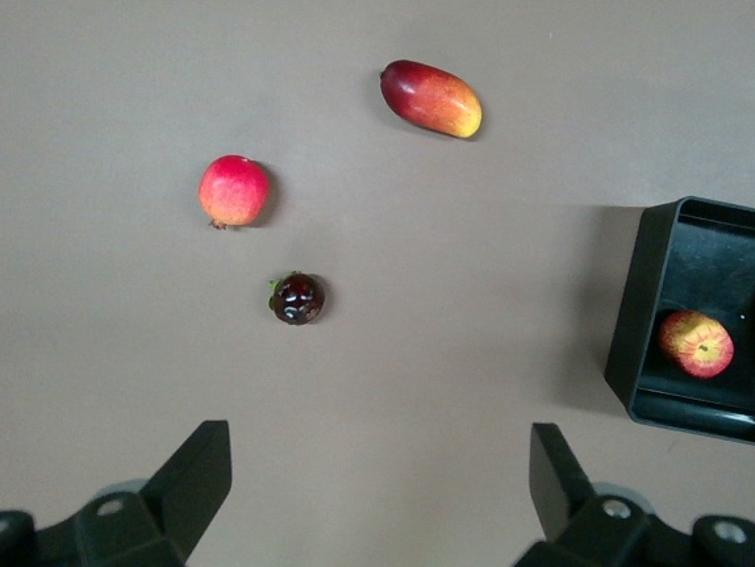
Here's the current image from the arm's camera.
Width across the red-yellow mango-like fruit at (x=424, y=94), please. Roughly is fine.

My estimate is 62 millimeters.

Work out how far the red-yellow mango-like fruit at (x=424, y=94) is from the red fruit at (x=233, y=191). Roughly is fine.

roughly 233 millimeters

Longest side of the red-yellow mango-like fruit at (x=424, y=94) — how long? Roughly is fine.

I make the red-yellow mango-like fruit at (x=424, y=94) about 120 millimeters.

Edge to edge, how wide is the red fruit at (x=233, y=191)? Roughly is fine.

That'd be about 74 millimeters.

